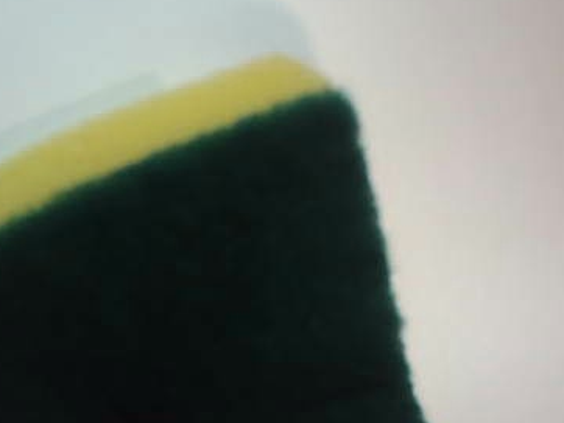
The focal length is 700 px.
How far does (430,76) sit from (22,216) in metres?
0.075

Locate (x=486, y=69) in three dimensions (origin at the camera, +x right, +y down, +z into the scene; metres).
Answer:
(0.036, -0.025, 0.130)

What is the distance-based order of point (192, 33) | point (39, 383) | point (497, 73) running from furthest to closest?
point (497, 73) > point (192, 33) > point (39, 383)

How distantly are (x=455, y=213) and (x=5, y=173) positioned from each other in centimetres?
7.6

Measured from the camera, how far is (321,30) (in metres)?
0.116

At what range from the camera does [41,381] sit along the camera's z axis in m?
0.082

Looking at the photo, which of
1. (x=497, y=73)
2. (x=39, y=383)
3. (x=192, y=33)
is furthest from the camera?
(x=497, y=73)

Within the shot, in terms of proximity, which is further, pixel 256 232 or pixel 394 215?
pixel 394 215

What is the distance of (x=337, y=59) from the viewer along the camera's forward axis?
11.7 cm

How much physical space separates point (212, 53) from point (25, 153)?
0.032 metres

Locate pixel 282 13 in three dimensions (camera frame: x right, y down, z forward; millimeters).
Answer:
(0, -32, 113)

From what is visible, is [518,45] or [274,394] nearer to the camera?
[274,394]

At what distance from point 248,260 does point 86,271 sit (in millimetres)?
21

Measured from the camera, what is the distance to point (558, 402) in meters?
0.135

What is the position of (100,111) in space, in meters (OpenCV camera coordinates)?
(-0.026, -0.015, 0.100)

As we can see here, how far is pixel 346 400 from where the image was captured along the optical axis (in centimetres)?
10.0

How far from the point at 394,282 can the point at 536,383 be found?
1.37 inches

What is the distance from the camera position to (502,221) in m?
0.131

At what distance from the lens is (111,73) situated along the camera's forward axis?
0.331ft

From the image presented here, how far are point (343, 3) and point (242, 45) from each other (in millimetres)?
20

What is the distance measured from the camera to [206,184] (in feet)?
0.291

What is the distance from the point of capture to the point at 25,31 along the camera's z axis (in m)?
0.096

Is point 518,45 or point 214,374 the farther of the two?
point 518,45
